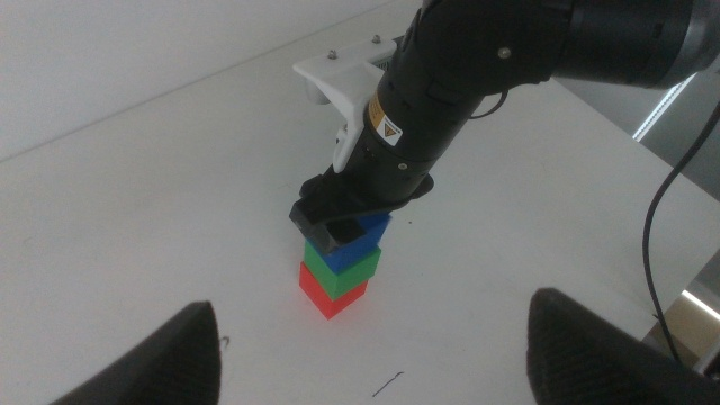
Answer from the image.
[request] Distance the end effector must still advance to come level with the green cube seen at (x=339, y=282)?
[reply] Around 29.0cm.
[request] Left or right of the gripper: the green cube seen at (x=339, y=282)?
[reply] Left.
